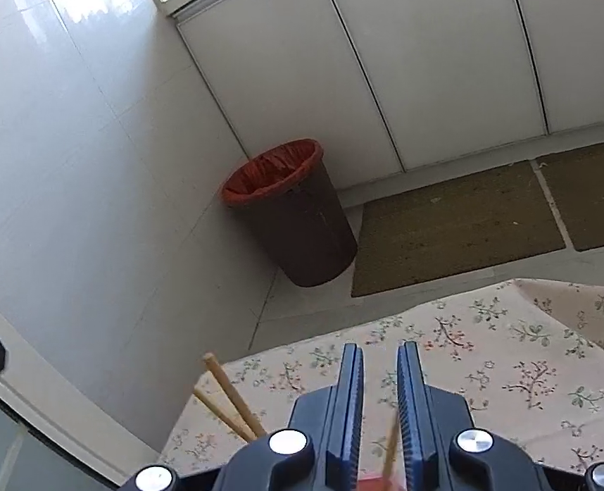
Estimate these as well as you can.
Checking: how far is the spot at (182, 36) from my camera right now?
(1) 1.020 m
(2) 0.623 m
(1) 1.020 m
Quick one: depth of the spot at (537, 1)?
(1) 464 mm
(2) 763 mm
(2) 763 mm
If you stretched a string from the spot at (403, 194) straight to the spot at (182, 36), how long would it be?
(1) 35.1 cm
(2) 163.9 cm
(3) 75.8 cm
(3) 75.8 cm
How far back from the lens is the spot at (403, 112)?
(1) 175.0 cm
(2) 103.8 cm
(2) 103.8 cm
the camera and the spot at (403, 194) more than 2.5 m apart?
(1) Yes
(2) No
(2) No
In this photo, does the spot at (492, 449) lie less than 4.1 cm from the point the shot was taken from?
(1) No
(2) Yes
(1) No
